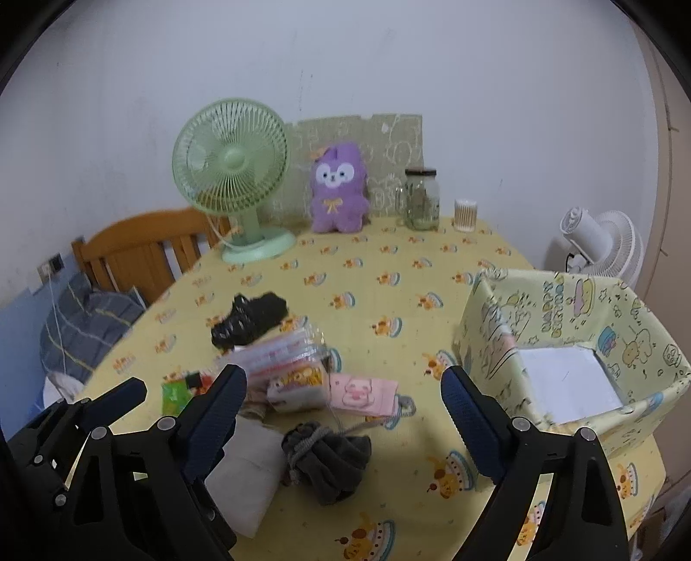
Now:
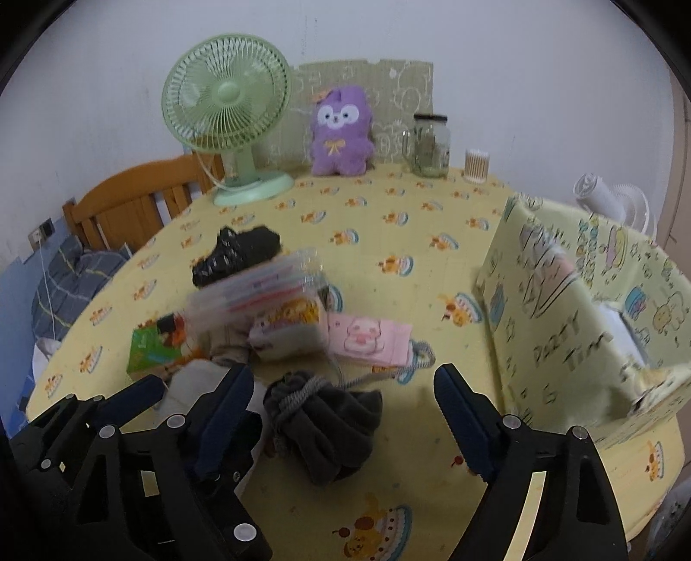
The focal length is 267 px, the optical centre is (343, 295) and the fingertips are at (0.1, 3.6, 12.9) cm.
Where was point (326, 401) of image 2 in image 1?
[329, 445]
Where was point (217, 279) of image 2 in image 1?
[236, 345]
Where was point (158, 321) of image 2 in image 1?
[185, 377]
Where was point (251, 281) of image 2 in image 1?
[266, 351]
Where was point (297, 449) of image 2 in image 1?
[308, 478]
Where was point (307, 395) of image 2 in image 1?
[315, 440]
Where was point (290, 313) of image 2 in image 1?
[299, 377]
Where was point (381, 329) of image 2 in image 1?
[372, 387]
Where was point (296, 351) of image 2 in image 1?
[304, 406]
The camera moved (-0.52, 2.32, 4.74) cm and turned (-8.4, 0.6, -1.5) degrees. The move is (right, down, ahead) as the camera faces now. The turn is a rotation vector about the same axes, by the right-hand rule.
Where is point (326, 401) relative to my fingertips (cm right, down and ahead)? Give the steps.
Same point in image 1: (329, 445)
Lens distortion: too large to triangulate
Depth ≈ 12.0 cm
Right of the camera ≈ -0.8 cm
Down from the camera ≈ 5.0 cm
From the fingertips = (right, down, depth) - fingertips = (-0.8, 5.0, 12.0) - (0.1, 3.6, 12.9) = (-0.9, 1.4, -0.9) cm
Between the fingers? maybe
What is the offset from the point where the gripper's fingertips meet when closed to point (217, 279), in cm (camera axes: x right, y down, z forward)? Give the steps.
Same point in image 1: (236, 345)
Lens distortion: too large to triangulate
Depth ≈ 24.1 cm
Right of the camera ≈ -12.4 cm
Down from the camera ≈ -1.6 cm
From the fingertips = (right, down, depth) - fingertips = (-12.4, -1.6, 24.1) - (0.1, 3.6, 12.9) = (-12.5, -5.2, 11.2) cm
Between the fingers? no
